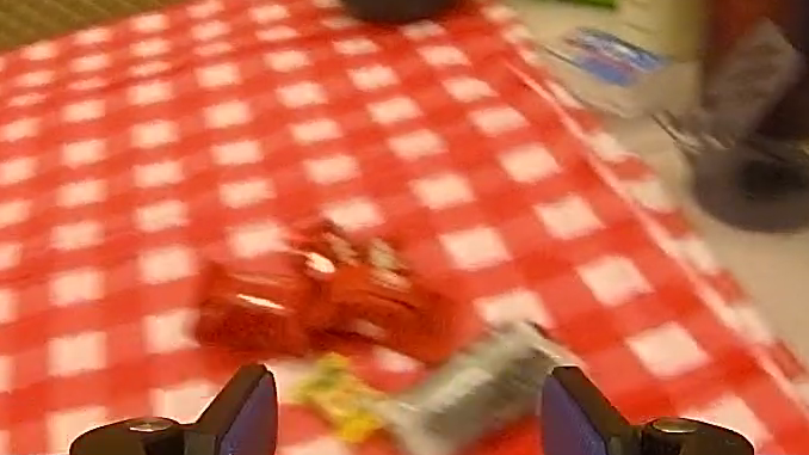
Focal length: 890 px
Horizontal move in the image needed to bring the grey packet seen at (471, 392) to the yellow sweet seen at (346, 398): left.
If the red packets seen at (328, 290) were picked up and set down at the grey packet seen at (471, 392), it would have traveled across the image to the right.
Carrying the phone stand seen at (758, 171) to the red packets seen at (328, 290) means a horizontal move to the left in the frame.
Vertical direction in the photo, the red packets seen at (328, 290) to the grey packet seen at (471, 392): down.
